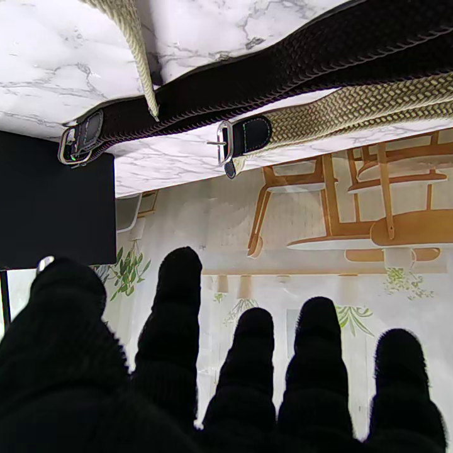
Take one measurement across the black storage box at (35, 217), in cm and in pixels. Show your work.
Real size ~ 13.7 cm
Edges: (33, 138), (37, 263)
Size in the image = sqrt((37 - 33)**2 + (263 - 138)**2) = 125 px
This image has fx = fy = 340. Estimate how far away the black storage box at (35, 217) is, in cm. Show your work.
Depth = focal length * real size / size in the image = 340 * 13.7 / 125 = 37.3 cm
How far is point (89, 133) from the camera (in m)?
0.313
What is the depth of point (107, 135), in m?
0.298
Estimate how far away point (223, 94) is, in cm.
23.7
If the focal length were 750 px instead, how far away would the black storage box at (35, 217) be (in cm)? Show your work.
Depth = focal length * real size / size in the image = 750 * 13.7 / 125 = 82.2 cm
